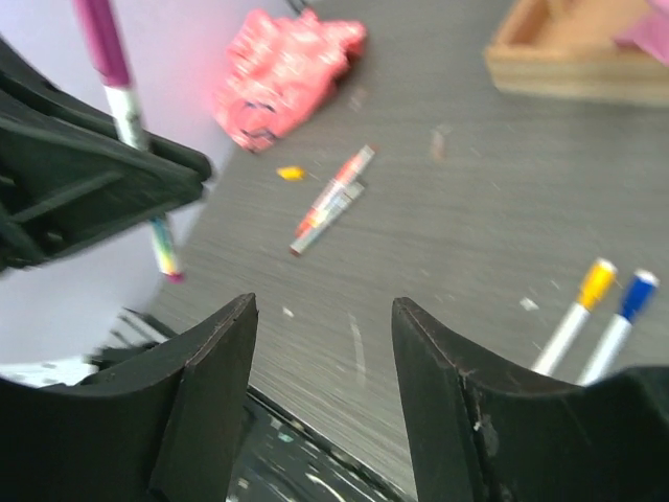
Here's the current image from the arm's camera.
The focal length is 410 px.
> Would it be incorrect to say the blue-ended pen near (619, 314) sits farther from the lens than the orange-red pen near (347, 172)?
yes
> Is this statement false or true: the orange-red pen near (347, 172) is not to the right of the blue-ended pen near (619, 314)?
true
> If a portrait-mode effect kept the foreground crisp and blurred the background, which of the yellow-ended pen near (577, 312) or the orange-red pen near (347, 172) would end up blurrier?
the orange-red pen
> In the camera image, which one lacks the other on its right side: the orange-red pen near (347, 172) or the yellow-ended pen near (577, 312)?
the yellow-ended pen
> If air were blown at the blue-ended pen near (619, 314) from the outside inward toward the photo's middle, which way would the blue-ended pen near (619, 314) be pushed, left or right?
left
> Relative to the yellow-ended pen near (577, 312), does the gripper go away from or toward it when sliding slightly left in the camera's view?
away from
